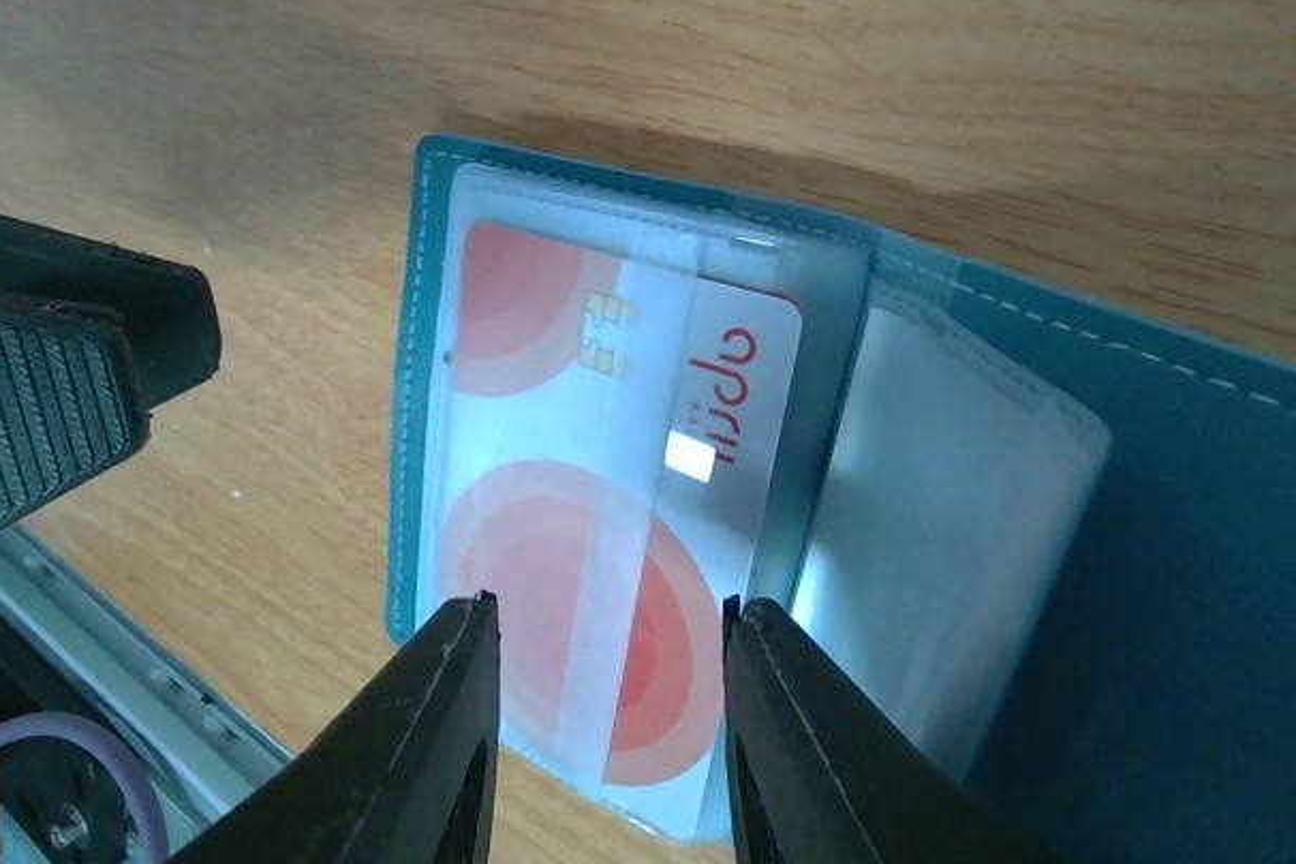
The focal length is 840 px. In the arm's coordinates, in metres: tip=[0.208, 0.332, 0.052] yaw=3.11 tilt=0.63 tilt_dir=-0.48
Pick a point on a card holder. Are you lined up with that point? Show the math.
Card holder: pixel (976, 413)
Where the gripper would land if lowered straight down: (710, 563)
Error right in the picture ~ 0.030 m
Error up in the picture ~ 0.024 m
Picture right, in the arm's axes = (cos(yaw), sin(yaw)) = (cos(3.11), sin(3.11)) = (-1.000, 0.032)
Picture up, in the arm's axes = (-sin(yaw), cos(yaw)) = (-0.032, -1.000)
Move = error right * picture right + error up * picture up = 0.030 * (-1.000, 0.032) + 0.024 * (-0.032, -1.000) = (-0.031, -0.023) m
Goal = tip + move = (0.208, 0.332) + (-0.031, -0.023) = (0.177, 0.309) m
Length of the move = sqrt((-0.031)**2 + (-0.023)**2) = 0.039 m
Lined up (within 0.02 m)? 0.039 >= 0.02, so no
